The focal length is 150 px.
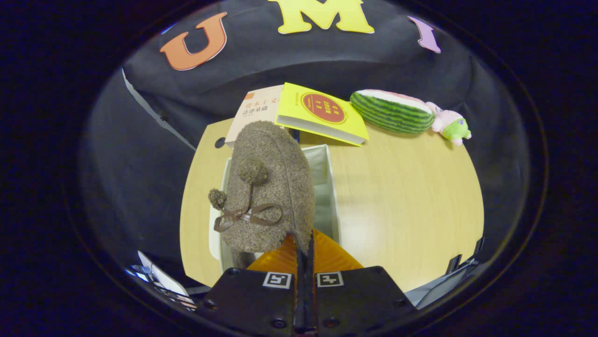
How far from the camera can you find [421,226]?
11.87 inches

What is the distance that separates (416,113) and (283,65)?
49.8 centimetres

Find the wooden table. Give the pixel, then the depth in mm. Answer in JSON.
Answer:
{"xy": [406, 195], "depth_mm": 351}

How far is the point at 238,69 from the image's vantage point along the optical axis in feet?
1.378

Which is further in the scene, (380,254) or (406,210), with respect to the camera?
(406,210)

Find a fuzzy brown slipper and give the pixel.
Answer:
[271,186]

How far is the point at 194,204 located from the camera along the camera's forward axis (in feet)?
1.424

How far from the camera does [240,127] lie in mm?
387

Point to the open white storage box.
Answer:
(328,186)

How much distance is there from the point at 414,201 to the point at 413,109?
30.1cm

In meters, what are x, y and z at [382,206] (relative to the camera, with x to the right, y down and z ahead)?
(0.204, 0.093, 0.352)

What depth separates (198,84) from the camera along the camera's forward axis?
43.2cm

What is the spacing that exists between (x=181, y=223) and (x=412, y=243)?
0.743 m

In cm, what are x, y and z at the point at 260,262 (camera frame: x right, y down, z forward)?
(-3.0, 7.0, 8.7)

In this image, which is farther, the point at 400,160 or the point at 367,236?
the point at 400,160

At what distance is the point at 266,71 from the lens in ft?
1.476

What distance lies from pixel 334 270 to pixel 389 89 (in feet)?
2.594

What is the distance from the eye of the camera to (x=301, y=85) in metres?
0.532

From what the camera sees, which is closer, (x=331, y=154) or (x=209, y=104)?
(x=331, y=154)

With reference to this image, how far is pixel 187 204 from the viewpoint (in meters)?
0.438
